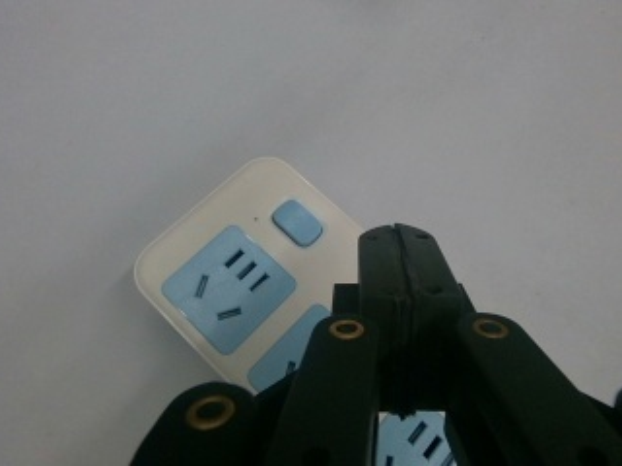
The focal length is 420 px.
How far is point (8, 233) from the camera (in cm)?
17.3
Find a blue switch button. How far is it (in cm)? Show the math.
Location: (294, 220)
Endpoints: (281, 206), (314, 239)
Apparent size = sqrt((314 - 281)^2 + (239 - 206)^2) = 47 px
Physical size: about 1.7 cm
Distance = focal length * physical size / apparent size = 420 * 1.7 / 47 = 15.2 cm
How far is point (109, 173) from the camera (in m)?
0.186
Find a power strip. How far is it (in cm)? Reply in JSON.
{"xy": [238, 272], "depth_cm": 14.6}
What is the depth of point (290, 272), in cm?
14.9
